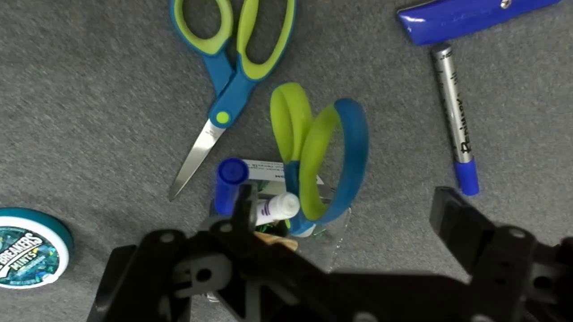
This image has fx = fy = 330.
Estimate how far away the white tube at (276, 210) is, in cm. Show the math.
True size ~ 1.4 cm
Edges: (272, 198), (280, 220)
Size in the image = sqrt((280 - 272)**2 + (220 - 198)**2) = 23 px
Depth = focal length * true size / size in the image = 330 * 1.4 / 23 = 20.1 cm
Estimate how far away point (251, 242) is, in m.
0.105
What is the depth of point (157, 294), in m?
0.083
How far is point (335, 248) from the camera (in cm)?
36.8
